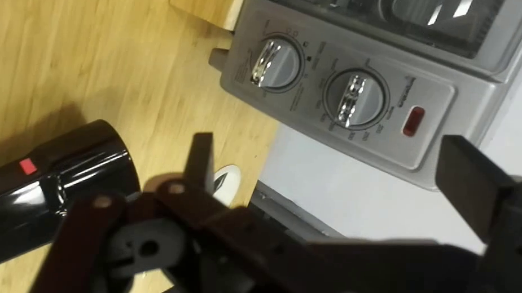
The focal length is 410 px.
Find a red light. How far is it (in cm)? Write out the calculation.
Pixel: (414, 120)
Endpoints: (406, 136), (420, 107)
Span in pixels = sqrt((420 - 406)^2 + (136 - 107)^2) = 32 px
True span: about 2.1 cm
Depth = focal length * true span / span in pixels = 410 * 2.1 / 32 = 26.9 cm
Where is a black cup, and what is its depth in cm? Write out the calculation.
Pixel: (21, 200)
Endpoints: (1, 166), (39, 247)
Span in pixels = sqrt((39 - 1)^2 + (247 - 166)^2) = 89 px
True span: about 6.1 cm
Depth = focal length * true span / span in pixels = 410 * 6.1 / 89 = 28.1 cm
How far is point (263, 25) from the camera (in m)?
0.306
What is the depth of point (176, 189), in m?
0.114
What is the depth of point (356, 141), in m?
0.288
